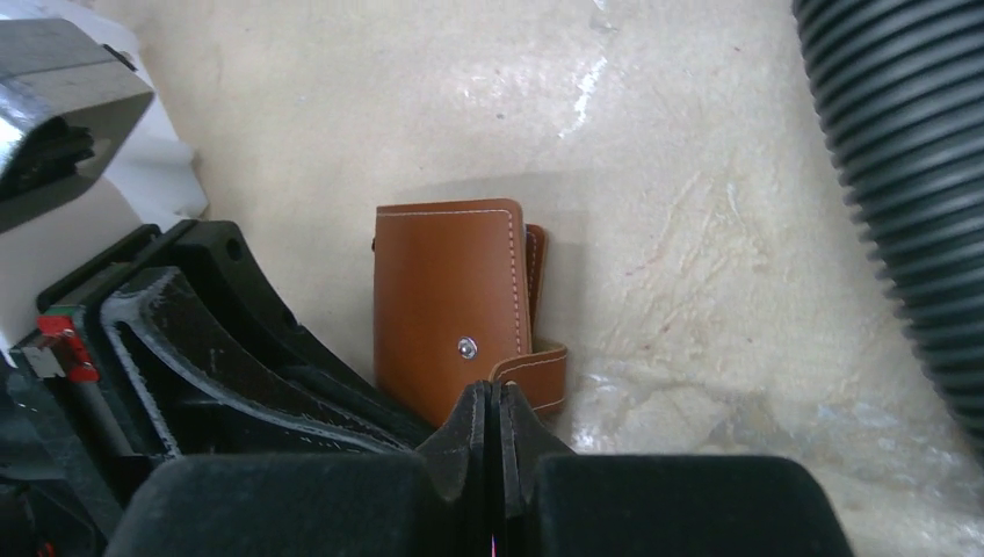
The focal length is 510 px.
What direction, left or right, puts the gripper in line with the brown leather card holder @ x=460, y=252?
left

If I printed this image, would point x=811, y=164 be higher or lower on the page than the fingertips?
higher

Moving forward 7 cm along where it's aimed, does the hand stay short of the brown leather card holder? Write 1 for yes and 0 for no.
0

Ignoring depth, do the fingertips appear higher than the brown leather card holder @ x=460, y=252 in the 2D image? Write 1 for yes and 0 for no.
0

